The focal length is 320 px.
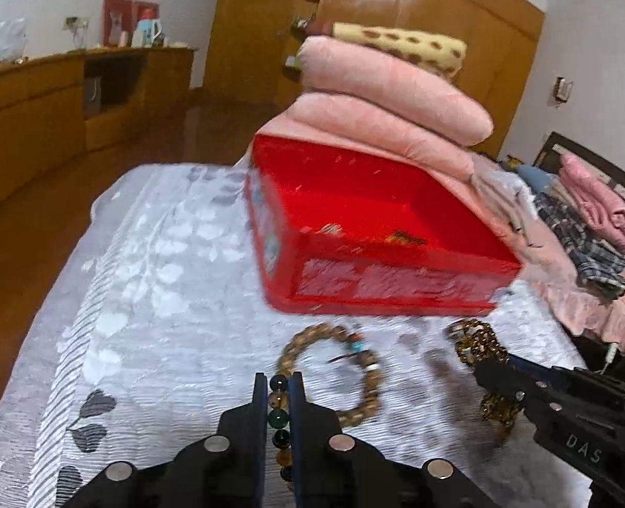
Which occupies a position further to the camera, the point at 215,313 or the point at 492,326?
the point at 492,326

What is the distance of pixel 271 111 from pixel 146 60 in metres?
1.747

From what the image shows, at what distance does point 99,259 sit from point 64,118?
1568 millimetres

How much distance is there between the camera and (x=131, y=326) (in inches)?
6.85

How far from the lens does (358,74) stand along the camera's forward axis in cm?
84.3

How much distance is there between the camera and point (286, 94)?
340.5 centimetres

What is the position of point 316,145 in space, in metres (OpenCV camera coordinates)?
(0.007, -0.137, 0.384)

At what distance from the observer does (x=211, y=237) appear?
27.4 cm

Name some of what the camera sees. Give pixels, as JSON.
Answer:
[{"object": "wooden cabinet", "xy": [18, 118]}, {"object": "brown wooden bead bracelet", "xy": [329, 372]}, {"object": "open red tin", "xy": [371, 237]}, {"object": "multicoloured bead bracelet", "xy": [280, 426]}]

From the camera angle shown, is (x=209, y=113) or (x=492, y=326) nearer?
(x=492, y=326)

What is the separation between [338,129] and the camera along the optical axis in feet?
3.083

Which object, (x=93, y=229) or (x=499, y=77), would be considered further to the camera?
(x=499, y=77)

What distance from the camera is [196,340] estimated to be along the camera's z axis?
0.183 metres

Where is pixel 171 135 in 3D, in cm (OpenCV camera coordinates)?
(-93.7, -85.4, 194.8)

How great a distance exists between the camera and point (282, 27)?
297.2 cm

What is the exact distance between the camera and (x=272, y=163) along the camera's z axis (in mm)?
383

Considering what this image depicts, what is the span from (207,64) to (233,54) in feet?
1.160

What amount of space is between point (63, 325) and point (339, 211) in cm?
31.7
